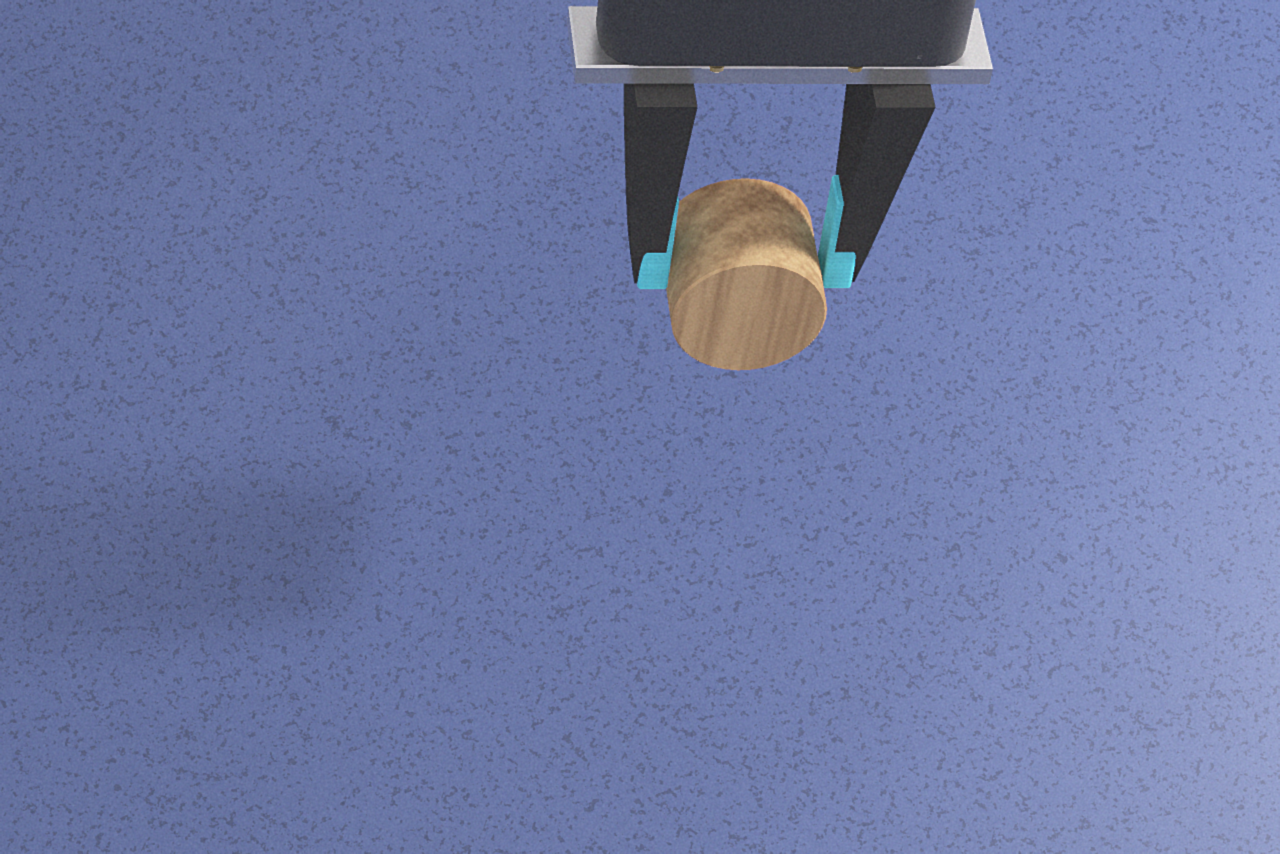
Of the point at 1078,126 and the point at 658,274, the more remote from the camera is the point at 1078,126.
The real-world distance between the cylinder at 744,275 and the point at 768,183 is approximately 3.2 centimetres.
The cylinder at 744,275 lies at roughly 91.7 centimetres from the camera.
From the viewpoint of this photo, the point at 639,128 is 87.4 centimetres away.
